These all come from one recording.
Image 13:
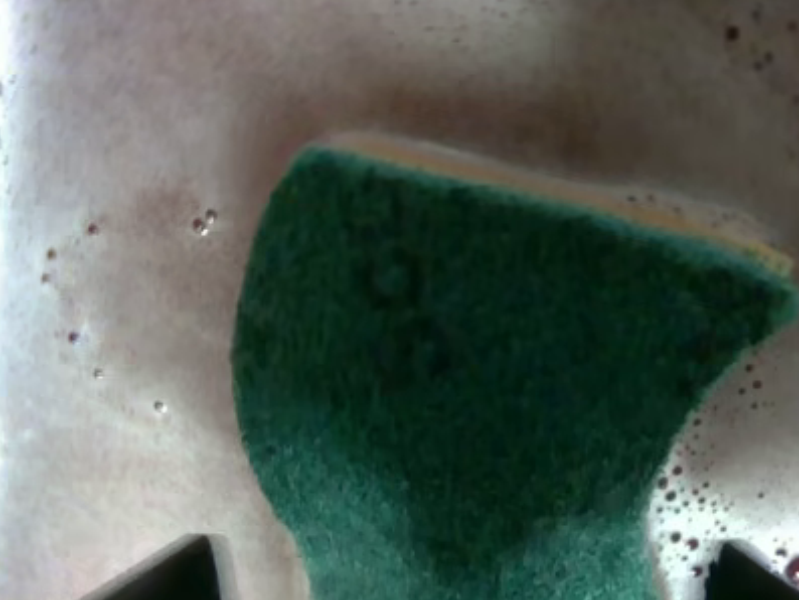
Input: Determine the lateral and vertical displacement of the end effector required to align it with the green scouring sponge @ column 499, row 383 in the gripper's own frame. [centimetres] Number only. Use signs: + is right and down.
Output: [0.5, -3.1]
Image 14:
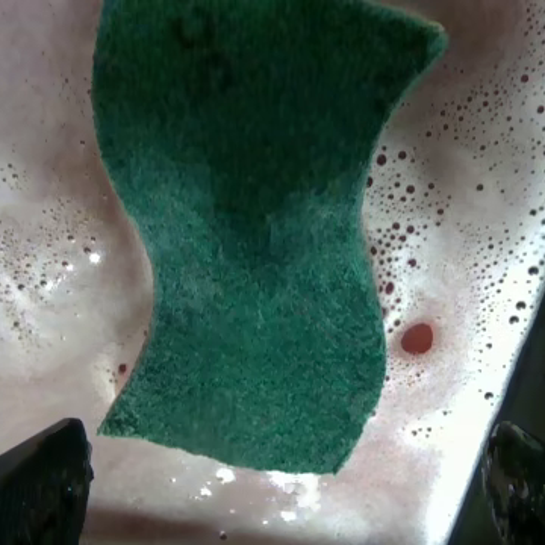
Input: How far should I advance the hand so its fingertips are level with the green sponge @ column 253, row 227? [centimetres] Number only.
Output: 3.0
